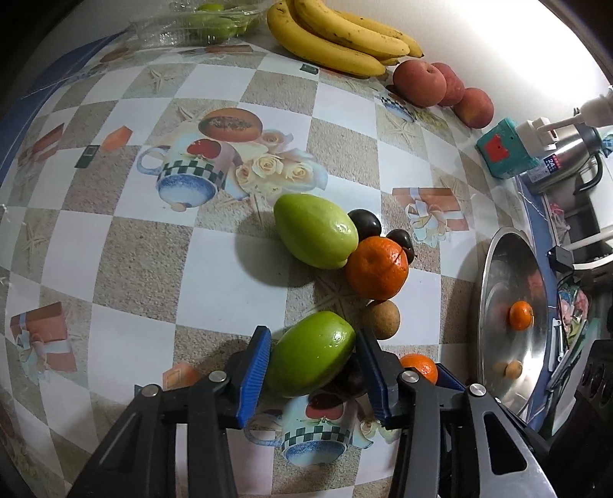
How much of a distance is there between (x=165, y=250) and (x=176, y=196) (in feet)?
0.125

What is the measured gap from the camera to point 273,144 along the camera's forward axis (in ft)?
0.532

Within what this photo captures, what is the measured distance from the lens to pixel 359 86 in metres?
0.209

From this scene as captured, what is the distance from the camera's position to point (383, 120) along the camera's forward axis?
0.671 feet

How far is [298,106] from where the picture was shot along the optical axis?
176 millimetres

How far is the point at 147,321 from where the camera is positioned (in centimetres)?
11.5

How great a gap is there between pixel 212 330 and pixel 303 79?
0.247m

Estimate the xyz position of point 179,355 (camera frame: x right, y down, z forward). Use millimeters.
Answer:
(-78, 51, 118)

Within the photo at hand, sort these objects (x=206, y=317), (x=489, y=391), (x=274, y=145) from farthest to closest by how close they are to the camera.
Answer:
(x=489, y=391) > (x=274, y=145) > (x=206, y=317)

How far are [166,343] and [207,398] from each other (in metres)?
0.073

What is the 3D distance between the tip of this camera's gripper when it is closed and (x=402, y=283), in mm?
62

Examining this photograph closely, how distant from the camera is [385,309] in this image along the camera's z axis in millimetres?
138

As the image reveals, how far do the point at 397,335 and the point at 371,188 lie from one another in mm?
118

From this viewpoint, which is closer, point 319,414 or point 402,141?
point 319,414

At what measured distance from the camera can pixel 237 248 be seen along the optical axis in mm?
141

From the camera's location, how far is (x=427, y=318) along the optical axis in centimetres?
17.3

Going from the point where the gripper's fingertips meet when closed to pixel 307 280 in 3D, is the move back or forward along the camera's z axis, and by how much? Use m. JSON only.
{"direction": "forward", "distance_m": 0.020}

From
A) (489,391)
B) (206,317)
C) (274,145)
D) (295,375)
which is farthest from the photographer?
(489,391)

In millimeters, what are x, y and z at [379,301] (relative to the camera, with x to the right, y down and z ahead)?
(44, 20, 143)

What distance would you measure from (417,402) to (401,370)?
22 mm

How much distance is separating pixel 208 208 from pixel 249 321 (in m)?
0.077

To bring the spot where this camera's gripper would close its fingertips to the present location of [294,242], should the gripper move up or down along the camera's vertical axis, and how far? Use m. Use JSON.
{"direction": "up", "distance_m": 0.050}

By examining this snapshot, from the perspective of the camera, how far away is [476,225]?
218 millimetres

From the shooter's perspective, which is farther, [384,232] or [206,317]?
[384,232]

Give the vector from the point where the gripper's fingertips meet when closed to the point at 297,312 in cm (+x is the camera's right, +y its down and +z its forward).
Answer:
(-0.8, -0.8, 1.4)

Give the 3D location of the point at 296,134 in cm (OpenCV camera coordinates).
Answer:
(-1.1, -11.1, 17.0)

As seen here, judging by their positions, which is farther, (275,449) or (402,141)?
(402,141)
